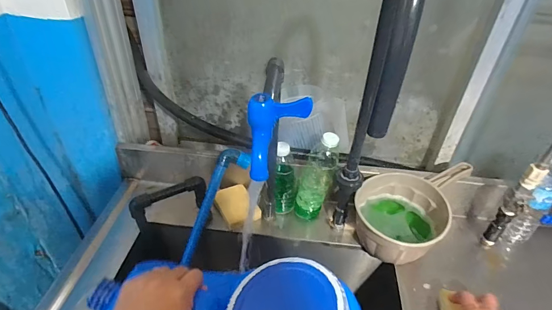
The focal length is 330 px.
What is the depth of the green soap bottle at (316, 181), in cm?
68.9
